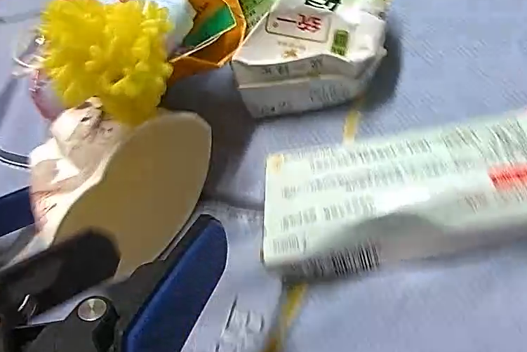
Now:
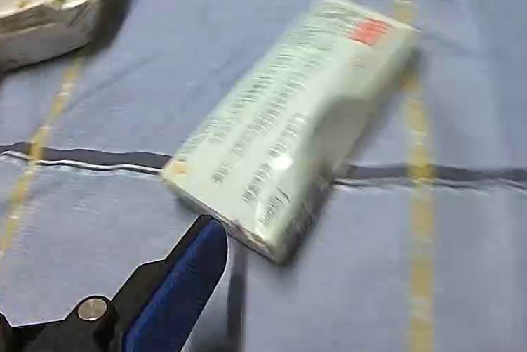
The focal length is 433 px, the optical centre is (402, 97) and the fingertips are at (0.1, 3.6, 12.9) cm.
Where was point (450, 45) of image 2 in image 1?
out of view
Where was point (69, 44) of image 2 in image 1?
[342, 97]
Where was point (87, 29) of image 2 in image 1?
[366, 82]
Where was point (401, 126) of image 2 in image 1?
out of view
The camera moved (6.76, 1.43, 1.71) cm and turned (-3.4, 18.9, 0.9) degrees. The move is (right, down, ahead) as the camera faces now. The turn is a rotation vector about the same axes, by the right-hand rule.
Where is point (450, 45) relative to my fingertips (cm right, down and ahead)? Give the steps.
In image 1: out of view, so can't triangulate
Estimated depth ~ 19.8 cm
Right of the camera = (x - centre x) * depth / focal length = (450 - 402) * 19.8 / 433 = 2.2 cm
Down from the camera = (y - centre y) * depth / focal length = (45 - 97) * 19.8 / 433 = -2.4 cm
Offset = (right, down, depth) - fingertips = (2.2, -2.4, 19.8) - (0.1, 3.6, 12.9) = (2.1, -6.0, 6.9) cm
Between the fingers? no
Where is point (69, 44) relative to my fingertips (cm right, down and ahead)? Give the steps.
In image 1: (342, 97)
Lens distortion: too large to triangulate
Estimated depth ~ 15.7 cm
Right of the camera ~ -15.6 cm
Down from the camera ~ -2.5 cm
Offset = (right, down, depth) - fingertips = (-15.6, -2.5, 15.7) - (0.1, 3.6, 12.9) = (-15.7, -6.1, 2.8) cm
Between the fingers? no
